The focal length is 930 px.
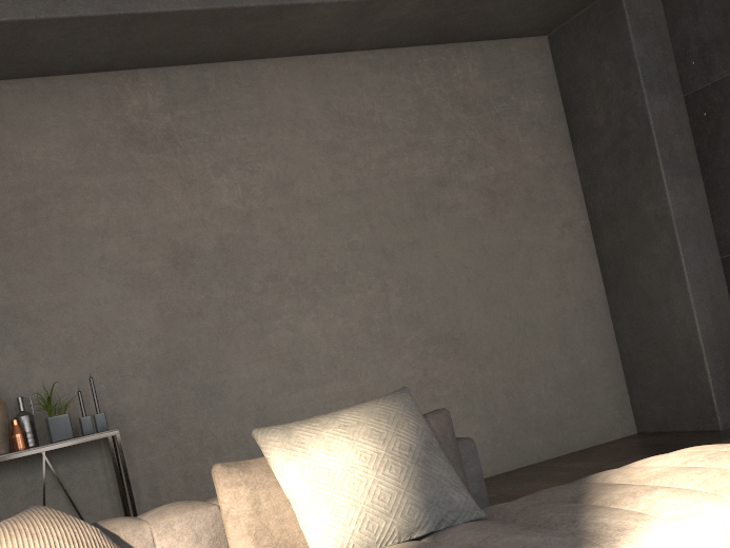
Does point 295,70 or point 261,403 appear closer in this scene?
point 261,403

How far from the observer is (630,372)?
20.5 feet

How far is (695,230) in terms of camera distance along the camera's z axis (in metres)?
5.79

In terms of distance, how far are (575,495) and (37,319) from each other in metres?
3.21

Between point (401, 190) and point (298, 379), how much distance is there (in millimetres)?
1377

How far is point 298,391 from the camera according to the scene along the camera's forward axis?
535 centimetres

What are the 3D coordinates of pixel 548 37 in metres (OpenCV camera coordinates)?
(1.23, -1.59, 6.51)

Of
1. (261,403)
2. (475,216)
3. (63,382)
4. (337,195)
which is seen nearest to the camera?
(63,382)

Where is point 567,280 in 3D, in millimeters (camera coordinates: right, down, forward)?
(1339, 51, 6253)

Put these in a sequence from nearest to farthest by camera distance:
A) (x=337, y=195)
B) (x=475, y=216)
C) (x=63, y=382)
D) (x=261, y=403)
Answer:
(x=63, y=382) < (x=261, y=403) < (x=337, y=195) < (x=475, y=216)

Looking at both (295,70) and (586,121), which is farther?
(586,121)

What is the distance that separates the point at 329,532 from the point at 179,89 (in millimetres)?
3547

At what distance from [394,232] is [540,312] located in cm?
114

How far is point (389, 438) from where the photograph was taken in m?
2.65

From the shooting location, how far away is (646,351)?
6.09m

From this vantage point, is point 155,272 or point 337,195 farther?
point 337,195

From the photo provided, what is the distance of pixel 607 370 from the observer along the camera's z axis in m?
6.26

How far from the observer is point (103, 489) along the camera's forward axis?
4801 millimetres

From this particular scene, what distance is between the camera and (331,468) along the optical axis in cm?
255

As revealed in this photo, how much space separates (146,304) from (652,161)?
3147 mm

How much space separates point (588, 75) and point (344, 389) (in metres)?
2.61

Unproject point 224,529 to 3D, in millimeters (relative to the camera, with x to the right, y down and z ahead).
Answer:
(-404, 737, 2623)

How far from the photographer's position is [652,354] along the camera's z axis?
605cm
